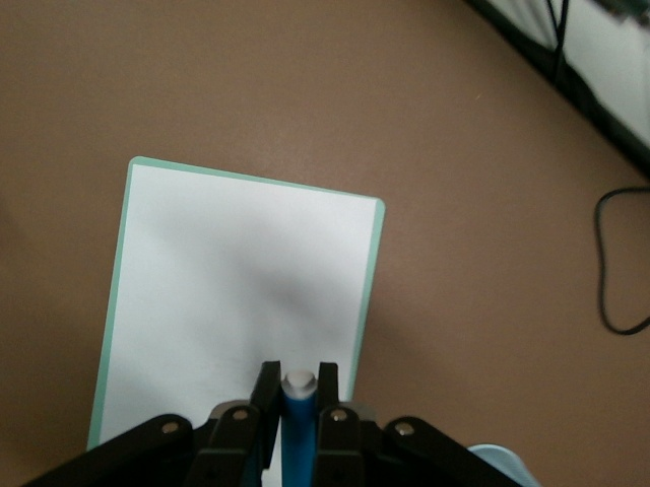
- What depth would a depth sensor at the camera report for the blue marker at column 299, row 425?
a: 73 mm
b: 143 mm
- b: 143 mm
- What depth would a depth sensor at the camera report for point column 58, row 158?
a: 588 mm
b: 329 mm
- b: 329 mm
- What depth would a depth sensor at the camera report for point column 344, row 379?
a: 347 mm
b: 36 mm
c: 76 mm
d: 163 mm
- a: 347 mm
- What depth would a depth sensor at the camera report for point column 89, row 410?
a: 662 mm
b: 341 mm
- b: 341 mm
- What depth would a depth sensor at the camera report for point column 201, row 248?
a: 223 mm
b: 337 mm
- b: 337 mm
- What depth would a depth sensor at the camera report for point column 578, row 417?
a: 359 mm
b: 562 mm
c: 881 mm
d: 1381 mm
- a: 359 mm
